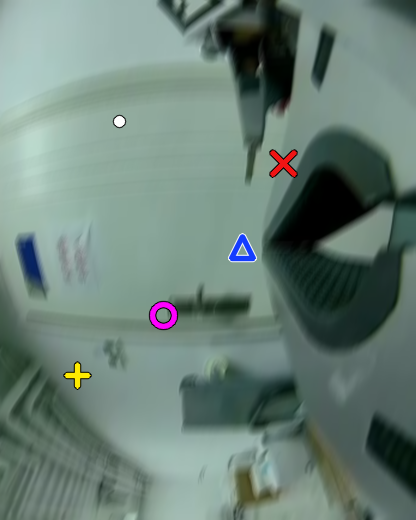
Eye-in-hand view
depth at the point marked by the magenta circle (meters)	0.737
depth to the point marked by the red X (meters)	0.065
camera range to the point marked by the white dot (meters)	0.453
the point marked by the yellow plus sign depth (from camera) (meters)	0.944
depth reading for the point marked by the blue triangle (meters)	0.665
